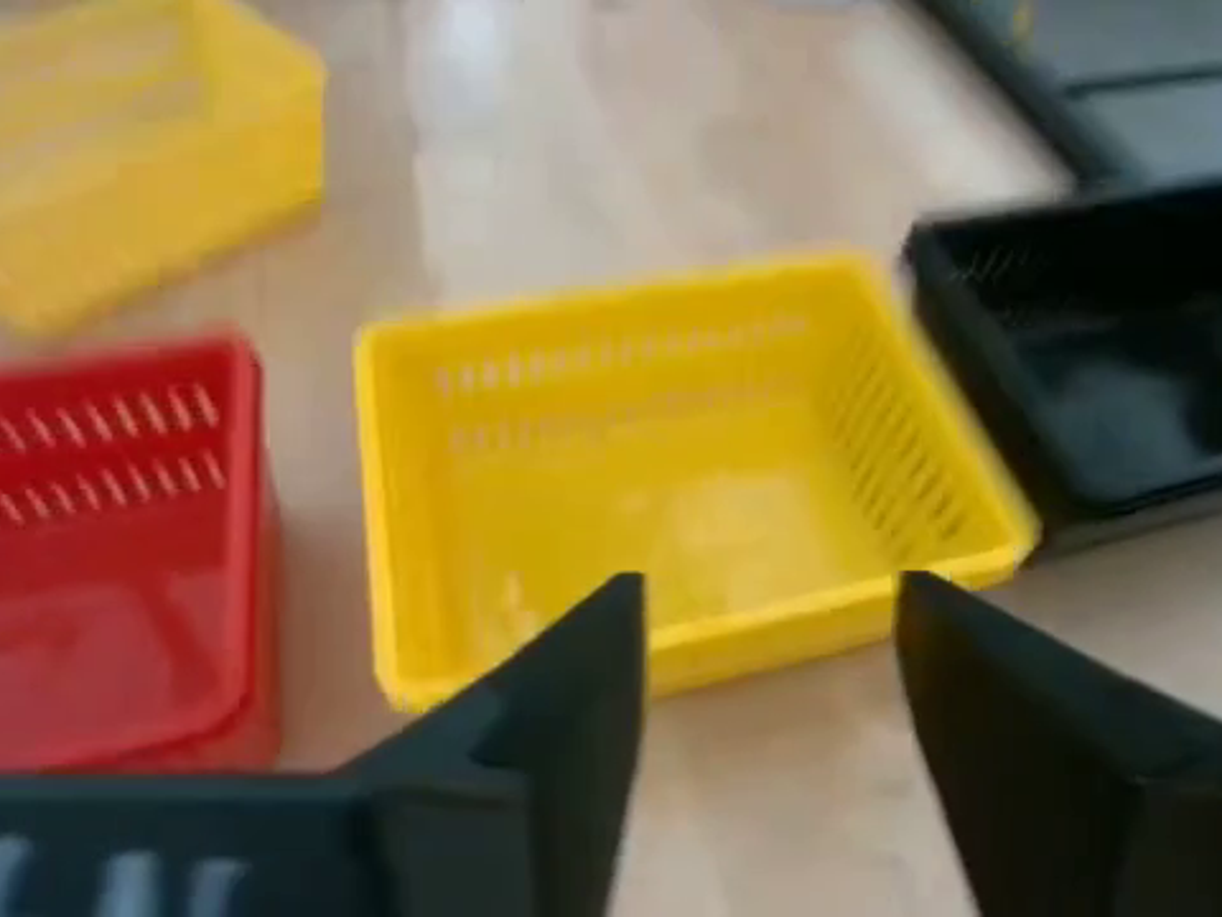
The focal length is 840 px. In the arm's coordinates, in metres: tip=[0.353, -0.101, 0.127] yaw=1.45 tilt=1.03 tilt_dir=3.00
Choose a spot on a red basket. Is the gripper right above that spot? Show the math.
Red basket: pixel (72, 622)
Spot straight below the gripper: (715, 854)
Offset right in the picture ≈ -0.181 m
Offset up in the picture ≈ 0.056 m
Picture right, in the arm's axes = (cos(yaw), sin(yaw)) = (cos(1.45), sin(1.45)) = (0.121, 0.993)
Picture up, in the arm's axes = (-sin(yaw), cos(yaw)) = (-0.993, 0.121)
Move = offset right * picture right + offset up * picture up = -0.181 * (0.121, 0.993) + 0.056 * (-0.993, 0.121) = (-0.078, -0.173) m
Target = tip + move = (0.353, -0.101) + (-0.078, -0.173) = (0.275, -0.274) m
Distance to move = sqrt((-0.078)^2 + (-0.173)^2) = 0.190 m
Lined up (within 0.02 m)? 0.190 >= 0.02, so no
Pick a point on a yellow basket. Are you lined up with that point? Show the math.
Yellow basket: pixel (701, 431)
Spot straight below the gripper: (715, 854)
Offset right in the picture ≈ -0.004 m
Offset up in the picture ≈ 0.130 m
Picture right, in the arm's axes = (cos(yaw), sin(yaw)) = (cos(1.45), sin(1.45)) = (0.121, 0.993)
Picture up, in the arm's axes = (-sin(yaw), cos(yaw)) = (-0.993, 0.121)
Move = offset right * picture right + offset up * picture up = -0.004 * (0.121, 0.993) + 0.130 * (-0.993, 0.121) = (-0.130, 0.012) m
Target = tip + move = (0.353, -0.101) + (-0.130, 0.012) = (0.223, -0.089) m
Distance to move = sqrt((-0.130)^2 + 0.012^2) = 0.131 m
Lined up (within 0.02 m)? 0.131 >= 0.02, so no
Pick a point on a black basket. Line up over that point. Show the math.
Black basket: pixel (1182, 340)
Spot straight below the gripper: (715, 854)
Offset right in the picture ≈ 0.180 m
Offset up in the picture ≈ 0.183 m
Picture right, in the arm's axes = (cos(yaw), sin(yaw)) = (cos(1.45), sin(1.45)) = (0.121, 0.993)
Picture up, in the arm's axes = (-sin(yaw), cos(yaw)) = (-0.993, 0.121)
Move = offset right * picture right + offset up * picture up = 0.180 * (0.121, 0.993) + 0.183 * (-0.993, 0.121) = (-0.160, 0.201) m
Target = tip + move = (0.353, -0.101) + (-0.160, 0.201) = (0.193, 0.100) m
Distance to move = sqrt((-0.160)^2 + 0.201^2) = 0.257 m
Lined up before the move (within 0.02 m)? 0.257 >= 0.02, so no
